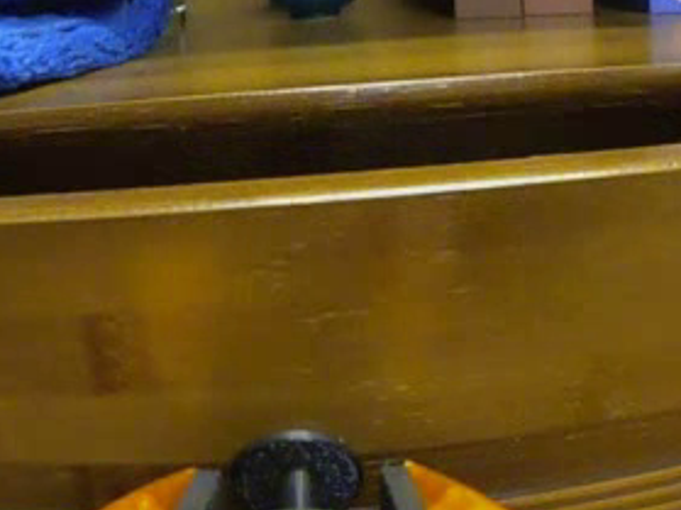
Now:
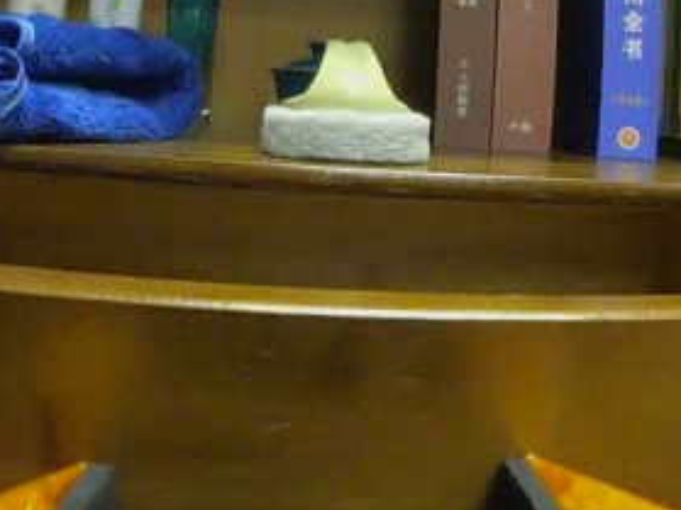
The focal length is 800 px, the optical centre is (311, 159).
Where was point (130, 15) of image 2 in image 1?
out of view
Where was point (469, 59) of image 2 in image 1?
out of view
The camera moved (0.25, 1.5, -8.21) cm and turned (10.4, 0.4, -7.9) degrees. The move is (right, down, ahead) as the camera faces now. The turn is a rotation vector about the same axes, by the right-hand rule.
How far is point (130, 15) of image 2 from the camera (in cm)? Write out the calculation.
In image 1: out of view, so can't triangulate
Depth by eye ~ 54.7 cm
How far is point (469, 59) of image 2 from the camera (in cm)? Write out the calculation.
In image 1: out of view, so can't triangulate
Depth by eye ~ 48.4 cm
